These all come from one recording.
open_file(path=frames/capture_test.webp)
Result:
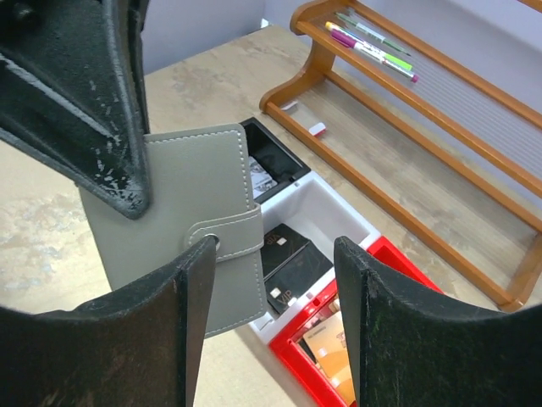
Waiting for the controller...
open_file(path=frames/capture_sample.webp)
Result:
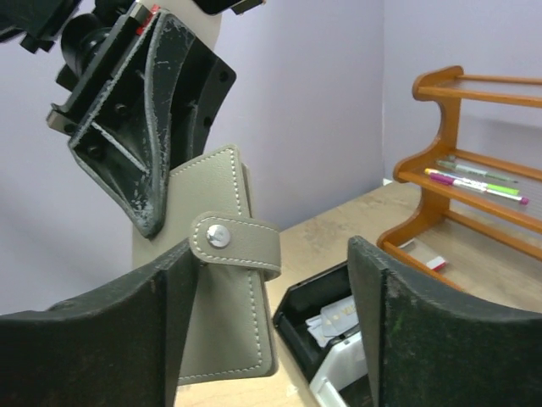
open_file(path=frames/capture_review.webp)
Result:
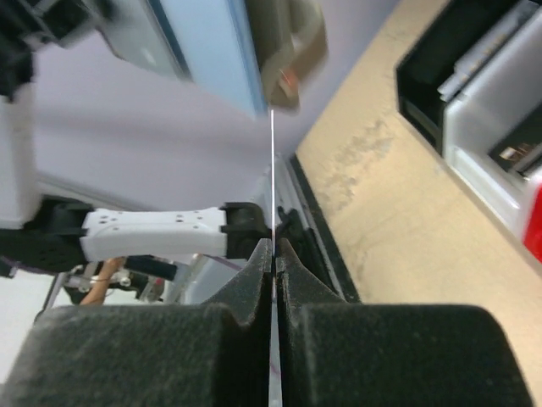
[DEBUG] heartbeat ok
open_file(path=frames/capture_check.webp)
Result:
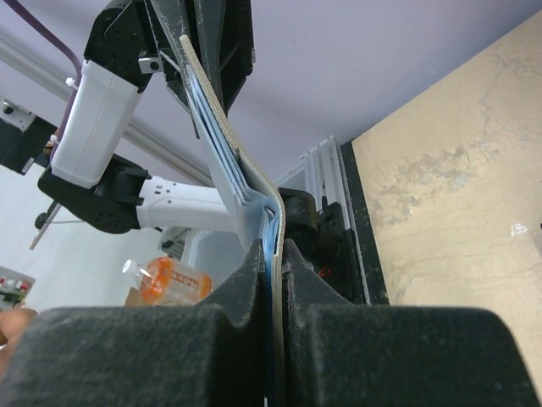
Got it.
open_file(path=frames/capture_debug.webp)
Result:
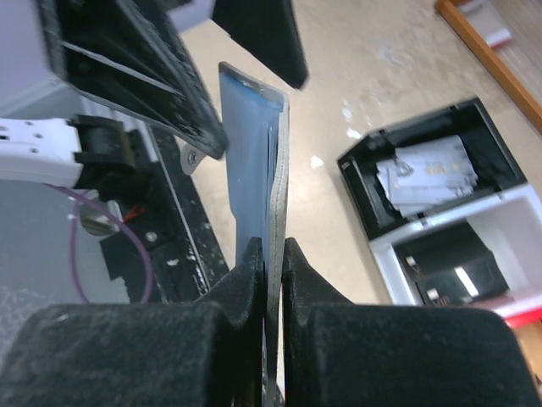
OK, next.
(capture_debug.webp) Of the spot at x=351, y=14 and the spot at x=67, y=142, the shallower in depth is the spot at x=67, y=142.
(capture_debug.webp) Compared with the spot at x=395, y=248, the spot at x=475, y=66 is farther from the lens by 8.4 cm.
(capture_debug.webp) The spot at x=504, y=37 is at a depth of 47.8 cm.
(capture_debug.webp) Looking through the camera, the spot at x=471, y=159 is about 43.9 cm away.
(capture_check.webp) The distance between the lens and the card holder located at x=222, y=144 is 12.7 cm.
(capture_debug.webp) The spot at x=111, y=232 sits 50.1 cm from the camera.
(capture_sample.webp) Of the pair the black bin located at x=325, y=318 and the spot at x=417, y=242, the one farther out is the spot at x=417, y=242.
